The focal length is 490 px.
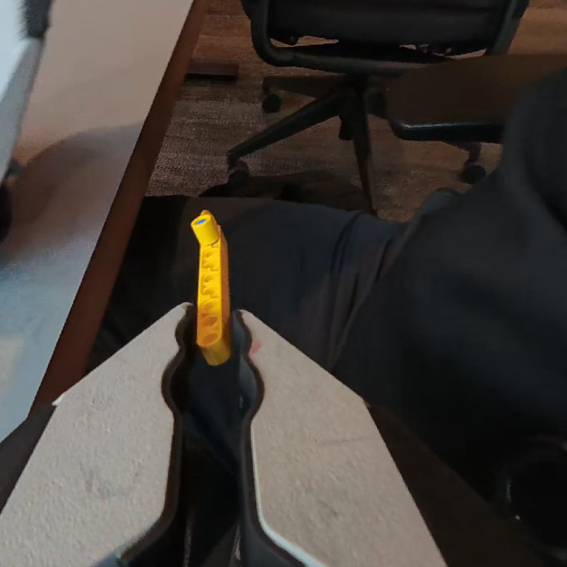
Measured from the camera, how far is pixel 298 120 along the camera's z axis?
51.43 inches

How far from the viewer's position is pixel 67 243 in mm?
209

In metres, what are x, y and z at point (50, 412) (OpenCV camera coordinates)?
(-0.045, 0.025, 0.084)

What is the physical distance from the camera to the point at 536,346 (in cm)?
17.4

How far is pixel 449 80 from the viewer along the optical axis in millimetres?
406

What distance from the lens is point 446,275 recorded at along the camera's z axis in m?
0.216

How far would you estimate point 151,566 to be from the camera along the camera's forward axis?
62 millimetres

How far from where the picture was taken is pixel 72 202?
0.749 ft

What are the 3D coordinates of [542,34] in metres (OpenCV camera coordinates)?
(0.909, -0.873, 2.113)

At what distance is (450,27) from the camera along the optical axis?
3.465 feet

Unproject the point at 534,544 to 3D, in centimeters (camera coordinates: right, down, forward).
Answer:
(6.7, 7.2, 13.4)

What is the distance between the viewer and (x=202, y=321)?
13.6 centimetres
